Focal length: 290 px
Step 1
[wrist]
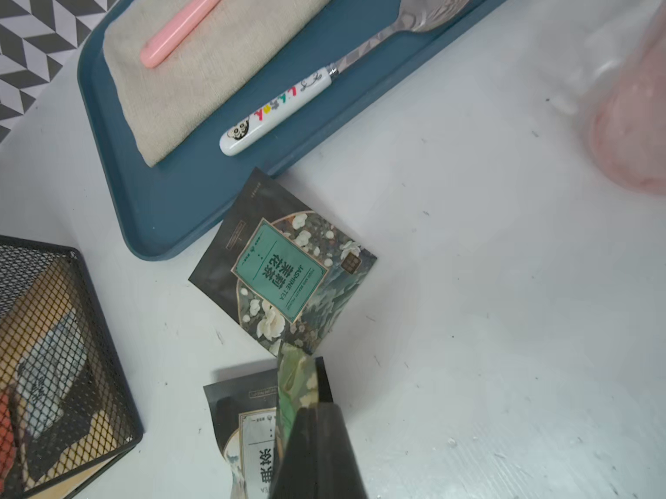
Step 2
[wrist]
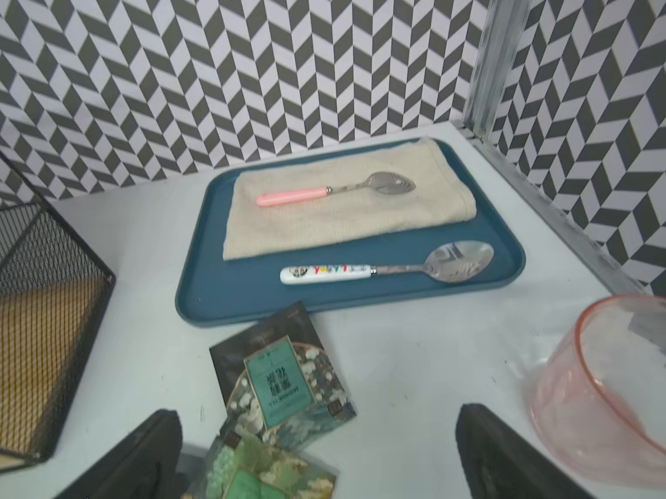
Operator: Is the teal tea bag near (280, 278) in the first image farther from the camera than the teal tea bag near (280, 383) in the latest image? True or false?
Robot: False.
